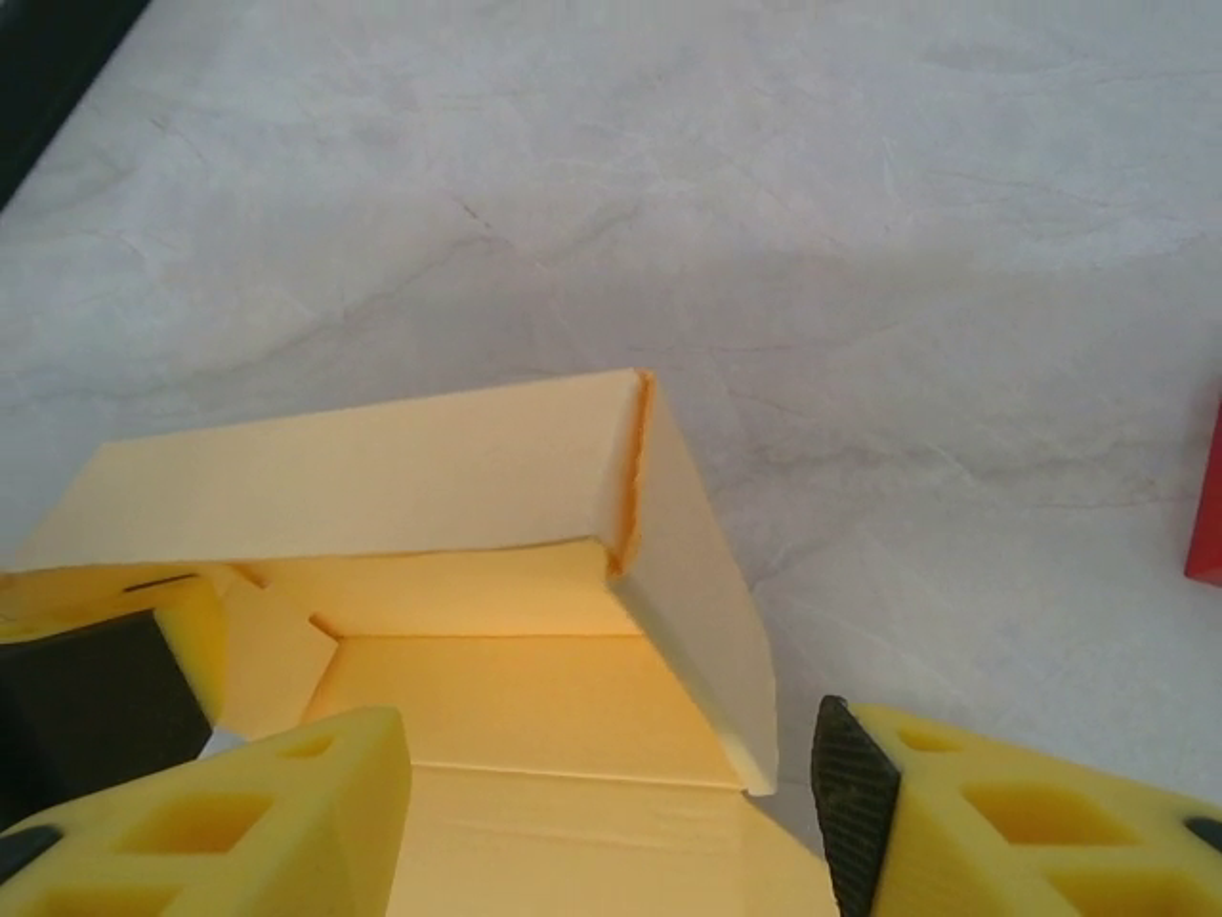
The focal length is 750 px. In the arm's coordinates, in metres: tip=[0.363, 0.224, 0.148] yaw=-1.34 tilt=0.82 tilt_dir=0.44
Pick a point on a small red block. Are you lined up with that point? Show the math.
Small red block: pixel (1203, 564)
Spot straight below the gripper: (706, 732)
Error right in the image ≈ 0.132 m
Error up in the image ≈ 0.040 m
Image right, in the arm's axes = (cos(yaw), sin(yaw)) = (cos(-1.34), sin(-1.34)) = (0.229, -0.973)
Image up, in the arm's axes = (-sin(yaw), cos(yaw)) = (0.973, 0.229)
Move = error right · image right + error up · image up = 0.132 · (0.229, -0.973) + 0.040 · (0.973, 0.229) = (0.069, -0.119) m
Target = tip + move = (0.363, 0.224) + (0.069, -0.119) = (0.432, 0.105) m
Distance to move = √(0.069² + (-0.119)²) = 0.138 m
Lined up (within 0.02 m)? 0.138 ≥ 0.02, so no
